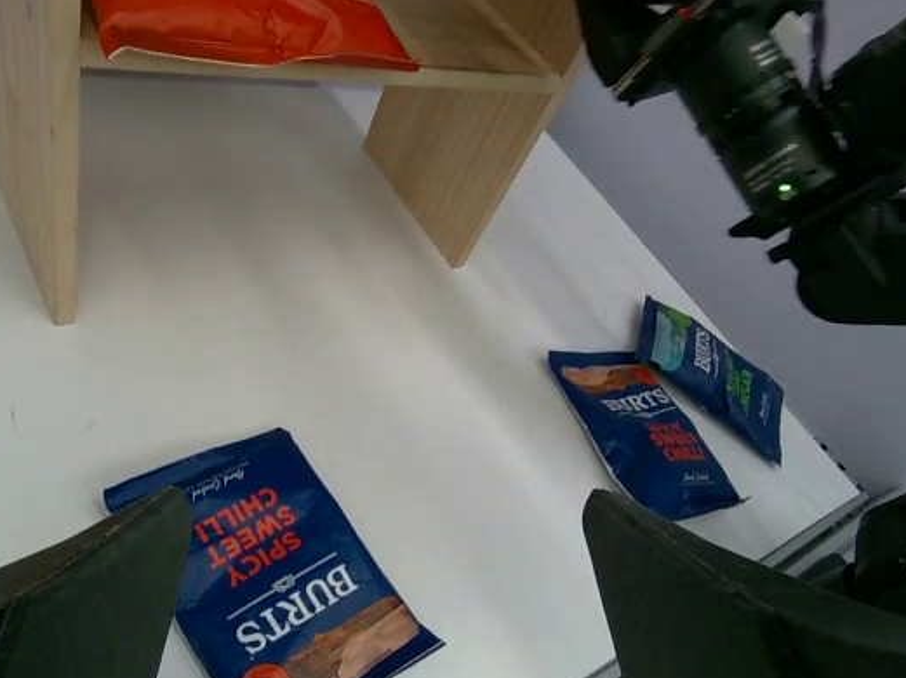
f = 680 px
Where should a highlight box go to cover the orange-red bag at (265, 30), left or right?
Left
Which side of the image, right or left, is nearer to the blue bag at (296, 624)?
Left
